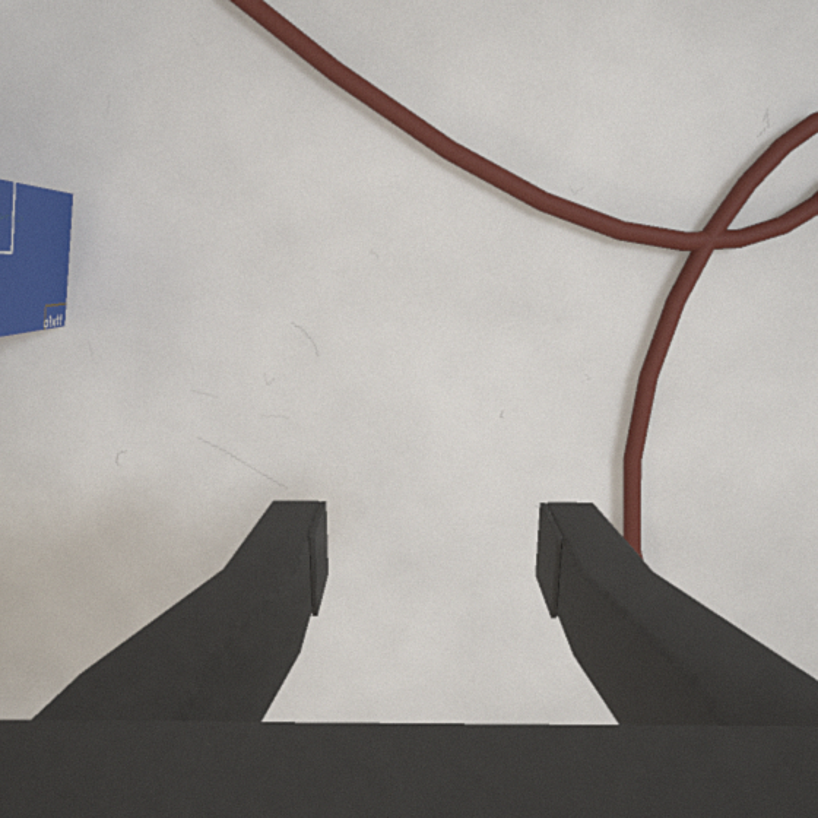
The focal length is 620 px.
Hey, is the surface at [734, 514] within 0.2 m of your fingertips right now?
Yep.
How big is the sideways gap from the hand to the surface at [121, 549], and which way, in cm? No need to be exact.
10 to the left
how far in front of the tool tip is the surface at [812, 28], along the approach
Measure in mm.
74
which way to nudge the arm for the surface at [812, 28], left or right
right
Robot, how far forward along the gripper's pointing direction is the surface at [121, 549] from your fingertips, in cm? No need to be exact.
7
